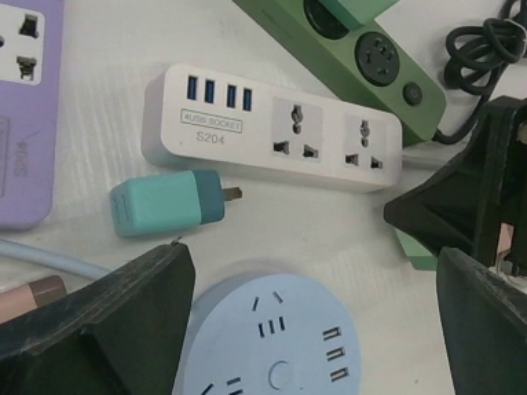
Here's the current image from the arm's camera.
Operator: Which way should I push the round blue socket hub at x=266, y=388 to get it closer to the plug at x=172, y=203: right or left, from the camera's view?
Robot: Left.
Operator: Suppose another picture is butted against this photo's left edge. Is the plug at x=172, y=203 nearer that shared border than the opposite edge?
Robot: Yes.
